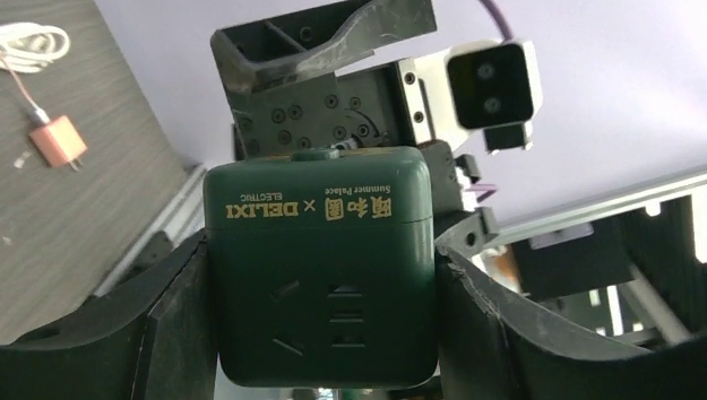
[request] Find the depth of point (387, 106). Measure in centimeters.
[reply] 25.1 cm
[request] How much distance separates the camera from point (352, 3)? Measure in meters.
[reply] 0.208 m
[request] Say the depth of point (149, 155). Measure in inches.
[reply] 27.9 in
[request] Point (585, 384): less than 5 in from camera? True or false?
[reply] true
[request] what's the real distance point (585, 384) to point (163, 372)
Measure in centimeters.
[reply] 6.2 cm
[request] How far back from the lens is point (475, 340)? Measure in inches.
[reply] 3.5 in
